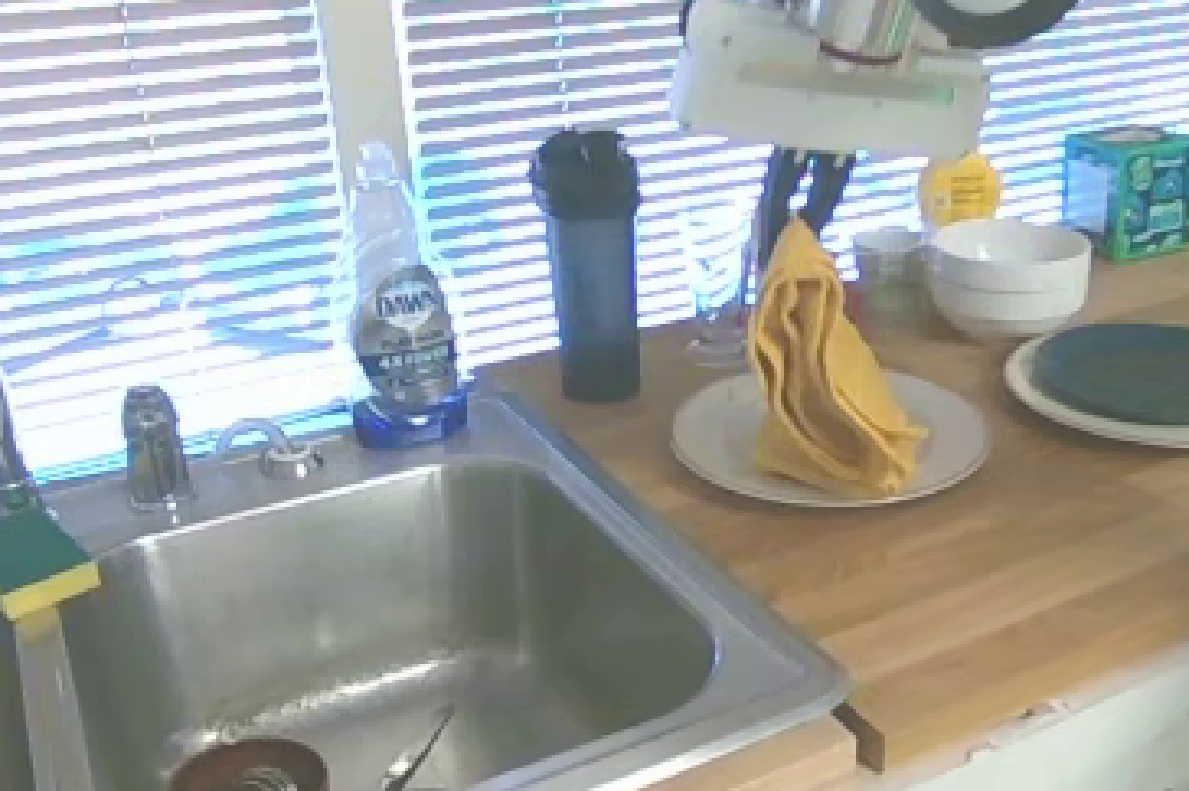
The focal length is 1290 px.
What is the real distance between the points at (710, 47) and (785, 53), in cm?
4.5
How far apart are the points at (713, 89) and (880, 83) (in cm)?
10.0
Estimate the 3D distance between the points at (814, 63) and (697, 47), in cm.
7.0
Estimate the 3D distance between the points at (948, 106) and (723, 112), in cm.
14.6
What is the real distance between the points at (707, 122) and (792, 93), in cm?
5.4
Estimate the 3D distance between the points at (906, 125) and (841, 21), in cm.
9.9
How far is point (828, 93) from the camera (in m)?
0.782
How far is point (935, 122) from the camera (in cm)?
80.9
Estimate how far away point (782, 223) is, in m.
0.841
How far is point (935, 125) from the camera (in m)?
0.810
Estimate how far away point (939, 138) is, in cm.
81.7
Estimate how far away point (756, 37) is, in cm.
75.0
